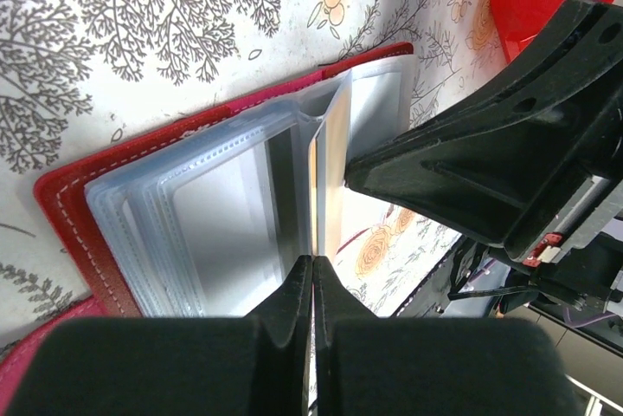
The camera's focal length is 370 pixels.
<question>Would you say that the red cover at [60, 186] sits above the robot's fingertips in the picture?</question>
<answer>yes</answer>
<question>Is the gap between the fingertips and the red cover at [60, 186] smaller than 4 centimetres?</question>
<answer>no</answer>
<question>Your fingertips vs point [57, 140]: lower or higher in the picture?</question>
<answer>lower</answer>
